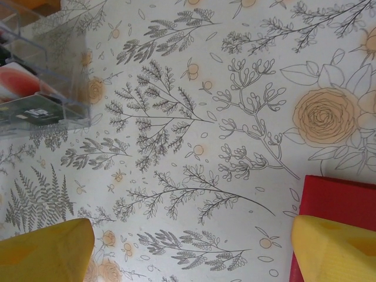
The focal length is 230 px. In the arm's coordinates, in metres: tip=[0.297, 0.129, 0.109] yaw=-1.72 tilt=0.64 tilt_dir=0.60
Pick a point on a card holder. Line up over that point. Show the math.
Card holder: at (65, 108)
Going straight down, the gripper lands at: (247, 186)
Gap right in the picture ≈ -0.175 m
Gap up in the picture ≈ 0.073 m
Picture right, in the arm's axes = (cos(yaw), sin(yaw)) = (cos(-1.72), sin(-1.72)) = (-0.149, -0.989)
Picture up, in the arm's axes = (-sin(yaw), cos(yaw)) = (0.989, -0.149)
Move = gap right * picture right + gap up * picture up = -0.175 * (-0.149, -0.989) + 0.073 * (0.989, -0.149) = (0.098, 0.162) m
Target = tip + move = (0.297, 0.129) + (0.098, 0.162) = (0.395, 0.291) m
Length of the move = sqrt(0.098^2 + 0.162^2) = 0.189 m
Lined up to begin with (within 0.02 m)? 0.189 >= 0.02, so no
